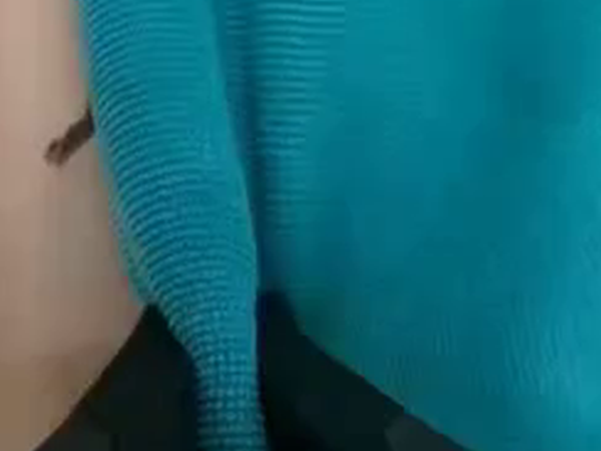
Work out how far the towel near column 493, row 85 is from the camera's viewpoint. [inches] 5.1 in.
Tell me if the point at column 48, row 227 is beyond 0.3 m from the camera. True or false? False.
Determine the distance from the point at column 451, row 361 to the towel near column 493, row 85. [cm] 4.3 cm.
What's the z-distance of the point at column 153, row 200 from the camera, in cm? 10.2 cm.
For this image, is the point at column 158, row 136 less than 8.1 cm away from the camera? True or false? False.
